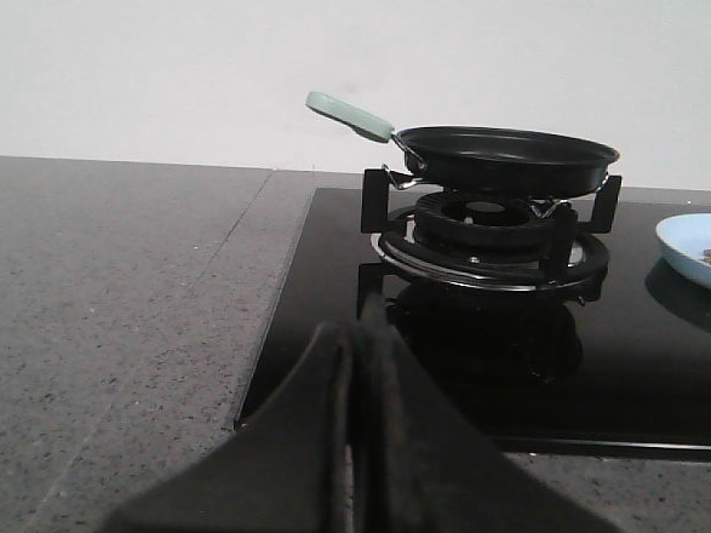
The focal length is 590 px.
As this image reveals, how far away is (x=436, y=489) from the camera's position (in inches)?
2.59

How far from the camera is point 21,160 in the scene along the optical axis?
2.366 feet

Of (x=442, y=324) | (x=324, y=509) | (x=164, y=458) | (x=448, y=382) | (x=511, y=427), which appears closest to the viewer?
(x=324, y=509)

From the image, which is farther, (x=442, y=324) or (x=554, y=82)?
(x=554, y=82)

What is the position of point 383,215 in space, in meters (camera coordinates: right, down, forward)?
(0.021, -0.039, 0.452)

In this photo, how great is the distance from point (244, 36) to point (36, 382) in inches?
19.85

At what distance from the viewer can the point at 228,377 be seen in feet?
0.99

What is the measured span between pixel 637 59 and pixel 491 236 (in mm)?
418

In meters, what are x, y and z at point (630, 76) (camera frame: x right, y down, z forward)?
(0.326, -0.225, 0.693)

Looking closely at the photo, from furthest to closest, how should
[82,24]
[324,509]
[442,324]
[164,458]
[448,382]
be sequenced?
[82,24], [442,324], [448,382], [164,458], [324,509]

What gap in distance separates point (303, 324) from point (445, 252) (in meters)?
0.13

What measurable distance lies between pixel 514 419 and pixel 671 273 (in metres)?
0.26

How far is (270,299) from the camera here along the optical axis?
1.271 feet

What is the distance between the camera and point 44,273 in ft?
1.36

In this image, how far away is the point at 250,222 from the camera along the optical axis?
1.778 ft

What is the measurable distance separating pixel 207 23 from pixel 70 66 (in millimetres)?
171

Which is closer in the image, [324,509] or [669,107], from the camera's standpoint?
[324,509]

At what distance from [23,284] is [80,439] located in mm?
184

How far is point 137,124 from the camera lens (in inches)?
28.41

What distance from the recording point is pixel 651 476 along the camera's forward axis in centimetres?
24.8

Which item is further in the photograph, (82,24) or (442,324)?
(82,24)

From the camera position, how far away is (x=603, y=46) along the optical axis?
68.0cm

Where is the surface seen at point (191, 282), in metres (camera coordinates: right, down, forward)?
(-0.112, 0.011, 0.409)
